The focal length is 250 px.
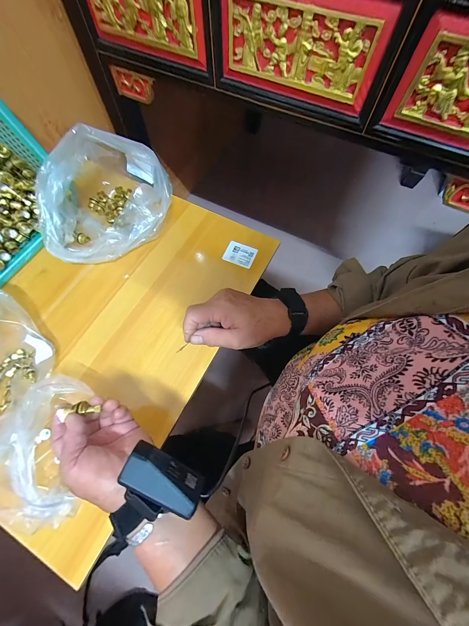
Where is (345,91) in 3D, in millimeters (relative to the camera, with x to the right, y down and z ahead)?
(171, -342, 383)

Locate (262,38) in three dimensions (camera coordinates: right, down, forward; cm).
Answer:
(4.2, -41.6, 37.6)

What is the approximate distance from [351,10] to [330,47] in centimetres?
4.2

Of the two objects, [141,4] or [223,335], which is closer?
[223,335]

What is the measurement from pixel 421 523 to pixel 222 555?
0.187 metres

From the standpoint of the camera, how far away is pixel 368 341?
22.0cm

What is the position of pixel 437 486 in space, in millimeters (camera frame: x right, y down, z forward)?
(111, 95, 136)

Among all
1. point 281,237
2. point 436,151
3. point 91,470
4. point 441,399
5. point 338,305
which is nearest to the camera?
point 441,399

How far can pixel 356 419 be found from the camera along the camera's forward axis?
0.615 feet

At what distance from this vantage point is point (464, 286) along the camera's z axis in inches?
6.54

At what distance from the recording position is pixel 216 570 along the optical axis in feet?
0.704

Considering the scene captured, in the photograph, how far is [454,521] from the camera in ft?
0.397

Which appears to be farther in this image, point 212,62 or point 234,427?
point 234,427

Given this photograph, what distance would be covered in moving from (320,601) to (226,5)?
2.145ft

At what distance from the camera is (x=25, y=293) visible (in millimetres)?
454

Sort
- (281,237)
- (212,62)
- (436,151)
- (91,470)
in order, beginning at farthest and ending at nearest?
(281,237), (212,62), (436,151), (91,470)

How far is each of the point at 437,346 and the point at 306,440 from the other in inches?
4.78

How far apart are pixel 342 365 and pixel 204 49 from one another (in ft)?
1.818

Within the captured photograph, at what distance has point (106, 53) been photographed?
0.506 metres

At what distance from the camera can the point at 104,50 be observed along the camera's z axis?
0.502m

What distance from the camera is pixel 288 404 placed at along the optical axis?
0.279m

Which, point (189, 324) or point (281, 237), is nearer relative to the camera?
point (189, 324)

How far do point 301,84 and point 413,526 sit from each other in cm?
55.1
